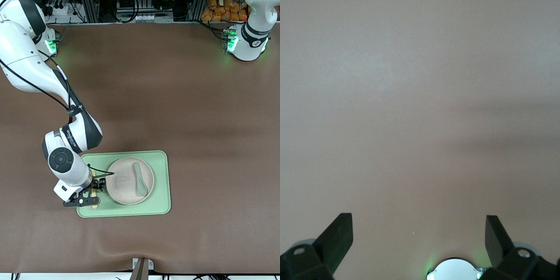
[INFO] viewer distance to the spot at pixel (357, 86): 62.0 centimeters
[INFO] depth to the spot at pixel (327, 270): 9.5 centimeters
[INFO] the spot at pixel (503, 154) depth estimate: 62.5 centimeters
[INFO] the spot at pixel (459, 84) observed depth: 59.4 centimeters
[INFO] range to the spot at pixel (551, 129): 59.7 centimeters
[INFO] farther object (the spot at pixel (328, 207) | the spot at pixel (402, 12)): the spot at pixel (328, 207)
